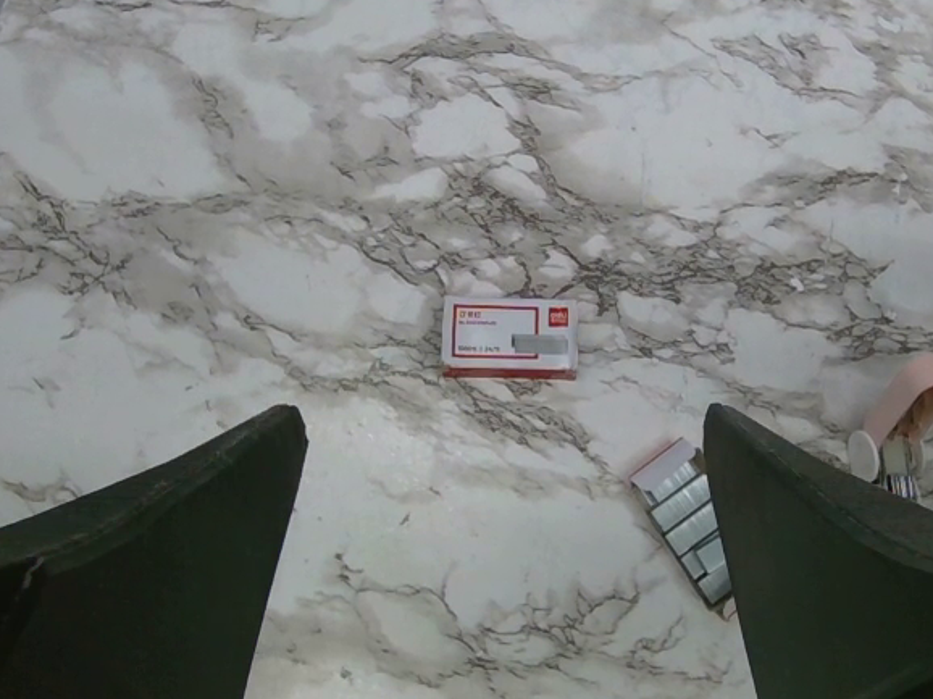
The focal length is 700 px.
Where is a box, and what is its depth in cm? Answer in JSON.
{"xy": [509, 338], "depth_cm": 34.8}
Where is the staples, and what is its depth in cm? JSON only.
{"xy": [685, 515], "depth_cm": 34.6}
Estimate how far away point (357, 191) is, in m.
0.376
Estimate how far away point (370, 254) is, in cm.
36.9
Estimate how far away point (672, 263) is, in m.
0.379
